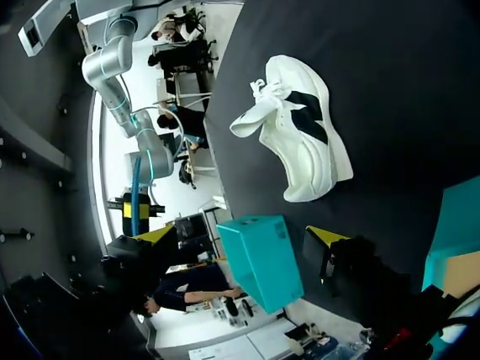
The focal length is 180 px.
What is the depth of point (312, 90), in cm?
26.8
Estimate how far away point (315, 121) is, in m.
0.256
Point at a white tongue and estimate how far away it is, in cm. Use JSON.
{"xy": [249, 122], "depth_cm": 25.2}
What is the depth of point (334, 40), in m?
0.219
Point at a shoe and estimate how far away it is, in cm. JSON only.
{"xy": [290, 111], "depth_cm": 26.3}
